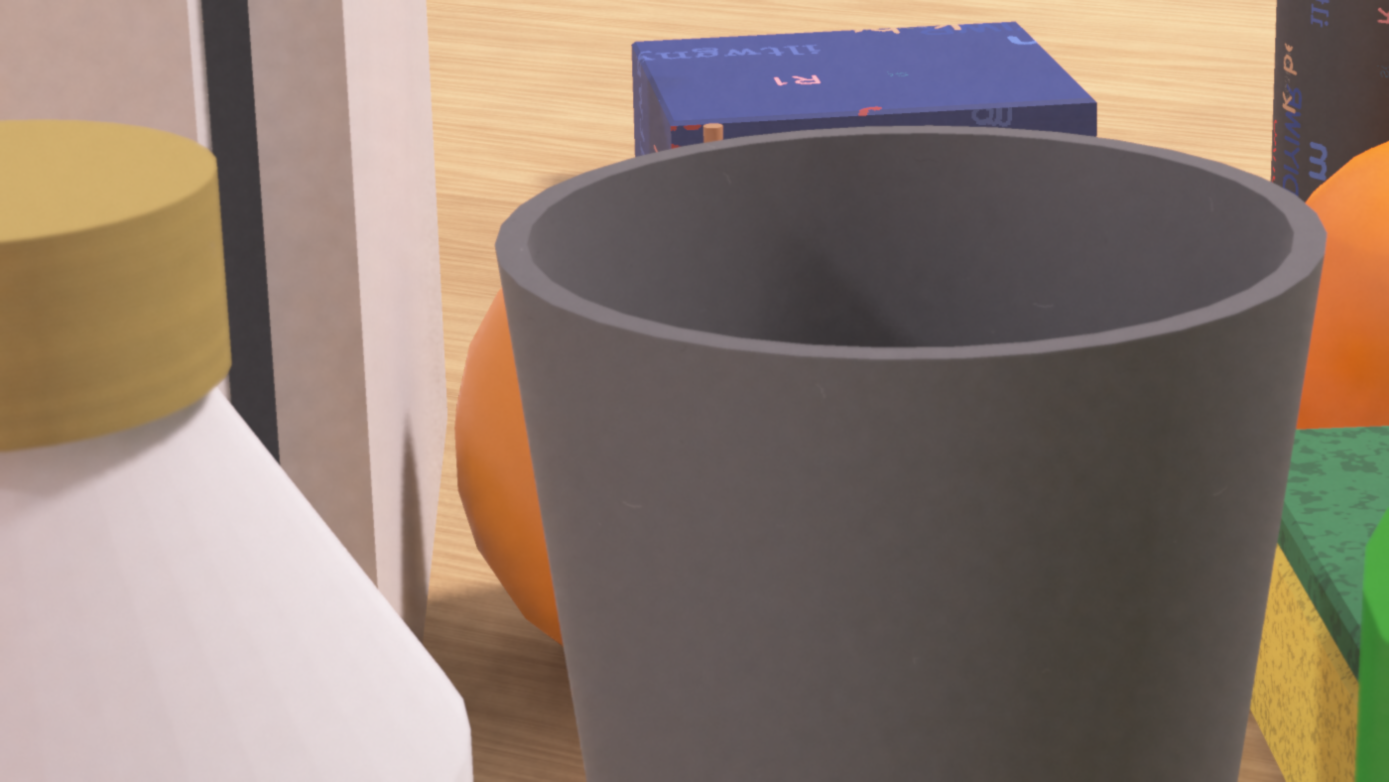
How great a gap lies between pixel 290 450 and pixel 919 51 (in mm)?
319

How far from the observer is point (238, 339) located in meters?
0.40

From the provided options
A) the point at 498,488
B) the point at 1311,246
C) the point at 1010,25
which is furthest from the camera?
the point at 1010,25

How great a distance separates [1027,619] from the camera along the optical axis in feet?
0.94

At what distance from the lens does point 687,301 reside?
33.9 cm

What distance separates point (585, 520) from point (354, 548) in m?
0.09

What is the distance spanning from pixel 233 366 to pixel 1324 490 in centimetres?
13.6

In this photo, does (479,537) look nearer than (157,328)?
No

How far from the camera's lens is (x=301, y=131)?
36.6 cm

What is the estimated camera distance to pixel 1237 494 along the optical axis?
29.3 centimetres

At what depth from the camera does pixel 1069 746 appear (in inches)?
11.51

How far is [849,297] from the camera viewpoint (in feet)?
1.14

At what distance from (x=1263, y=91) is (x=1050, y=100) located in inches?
5.35

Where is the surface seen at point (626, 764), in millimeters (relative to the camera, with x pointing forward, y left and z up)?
(307, 6, -35)

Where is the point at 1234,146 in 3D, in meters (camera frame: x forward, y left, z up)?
(0.709, -0.115, 0.052)

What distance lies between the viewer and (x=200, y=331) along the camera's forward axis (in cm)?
20.6

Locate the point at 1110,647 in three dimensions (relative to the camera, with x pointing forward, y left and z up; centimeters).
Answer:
(29.0, -3.6, -2.2)

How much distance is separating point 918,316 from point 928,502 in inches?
2.76

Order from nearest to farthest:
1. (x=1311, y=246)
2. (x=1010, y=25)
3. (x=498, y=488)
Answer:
(x=1311, y=246) → (x=498, y=488) → (x=1010, y=25)

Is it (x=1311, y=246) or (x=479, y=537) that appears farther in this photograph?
(x=479, y=537)

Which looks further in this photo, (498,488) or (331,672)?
(498,488)

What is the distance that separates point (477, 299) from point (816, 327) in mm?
277

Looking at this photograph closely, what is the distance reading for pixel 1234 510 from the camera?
0.29 metres
